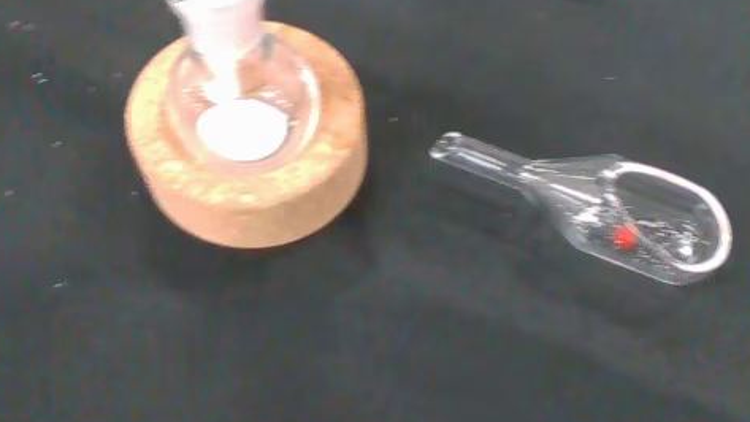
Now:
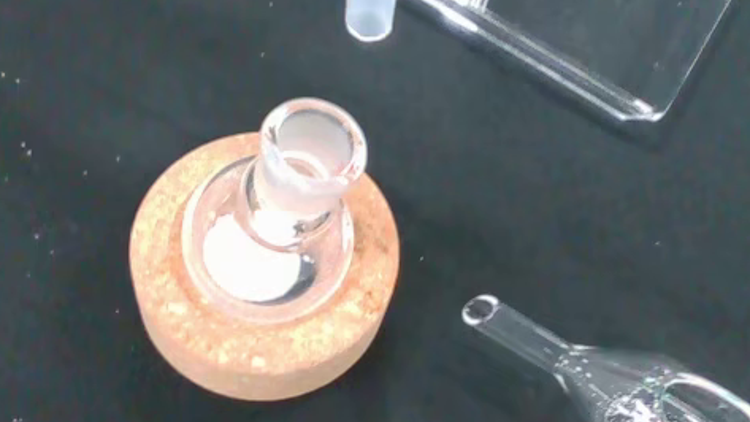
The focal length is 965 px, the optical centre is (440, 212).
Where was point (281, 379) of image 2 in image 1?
[272, 216]
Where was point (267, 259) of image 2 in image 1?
[241, 111]
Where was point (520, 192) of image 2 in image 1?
[477, 53]
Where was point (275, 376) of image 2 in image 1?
[265, 211]
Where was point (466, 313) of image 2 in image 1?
[433, 150]
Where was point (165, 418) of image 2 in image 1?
[182, 270]
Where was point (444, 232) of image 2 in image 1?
[411, 95]
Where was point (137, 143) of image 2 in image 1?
[132, 60]
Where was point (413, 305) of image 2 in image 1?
[389, 157]
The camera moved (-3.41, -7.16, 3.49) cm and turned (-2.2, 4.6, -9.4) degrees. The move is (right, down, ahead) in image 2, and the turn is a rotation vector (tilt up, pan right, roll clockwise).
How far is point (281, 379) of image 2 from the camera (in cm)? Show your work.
In image 1: (272, 216)
Lens distortion: small
Corrected for the turn = (272, 216) rotated by (2.2, -4.6, 9.4) degrees = (196, 144)
Shift in y = 144 - 379 = -235 px
Pixels from centre = 144 - 212 = -68 px
Depth = (focal length × move down - pixels from centre × move ahead) / shift = (965 × (-7.16) - (-68) × 3.49) / (-235) = (-6909.4 - (-237.32)) / (-235) = -6672.08 / (-235) = 28.4 cm
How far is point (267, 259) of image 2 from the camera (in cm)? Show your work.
In image 1: (241, 111)
Lens distortion: small
Corrected for the turn = (241, 111) rotated by (2.2, -4.6, 9.4) degrees = (181, 33)
Shift in y = 33 - 259 = -226 px
Pixels from centre = 33 - 212 = -179 px
Depth = (focal length × move down - pixels from centre × move ahead) / shift = (965 × (-7.16) - (-179) × 3.49) / (-226) = (-6909.4 - (-624.71)) / (-226) = -6284.69 / (-226) = 27.8 cm
